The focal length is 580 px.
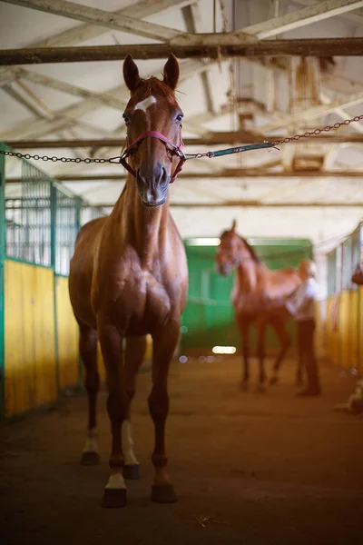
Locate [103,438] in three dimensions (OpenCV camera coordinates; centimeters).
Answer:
(-66, 140, 488)

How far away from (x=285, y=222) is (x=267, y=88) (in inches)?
227

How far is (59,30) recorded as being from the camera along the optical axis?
22.9ft

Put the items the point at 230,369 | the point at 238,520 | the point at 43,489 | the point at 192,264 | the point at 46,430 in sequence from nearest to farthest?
the point at 238,520 → the point at 43,489 → the point at 46,430 → the point at 230,369 → the point at 192,264

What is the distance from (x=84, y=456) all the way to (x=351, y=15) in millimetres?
5497

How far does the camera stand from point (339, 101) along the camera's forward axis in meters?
8.05

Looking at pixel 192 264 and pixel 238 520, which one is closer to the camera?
pixel 238 520

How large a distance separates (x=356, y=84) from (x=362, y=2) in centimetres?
424

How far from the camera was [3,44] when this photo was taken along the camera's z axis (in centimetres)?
688

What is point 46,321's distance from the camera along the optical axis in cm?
659

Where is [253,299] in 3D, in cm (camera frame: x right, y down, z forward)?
(111, 41, 891)

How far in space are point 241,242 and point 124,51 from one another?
442 cm

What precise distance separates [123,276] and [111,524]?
125cm

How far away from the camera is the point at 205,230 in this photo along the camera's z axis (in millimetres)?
16203

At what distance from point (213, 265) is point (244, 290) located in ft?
20.4

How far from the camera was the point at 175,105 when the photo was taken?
119 inches

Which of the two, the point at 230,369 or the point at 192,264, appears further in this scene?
the point at 192,264

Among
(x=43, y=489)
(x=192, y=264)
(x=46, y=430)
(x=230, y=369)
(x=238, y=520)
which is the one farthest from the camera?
(x=192, y=264)

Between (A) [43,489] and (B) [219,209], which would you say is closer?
(A) [43,489]

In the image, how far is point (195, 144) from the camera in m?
8.26

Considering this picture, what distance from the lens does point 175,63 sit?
3180 mm

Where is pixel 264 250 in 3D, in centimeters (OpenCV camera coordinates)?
(222, -60, 1546)

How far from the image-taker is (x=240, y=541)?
2.53 m
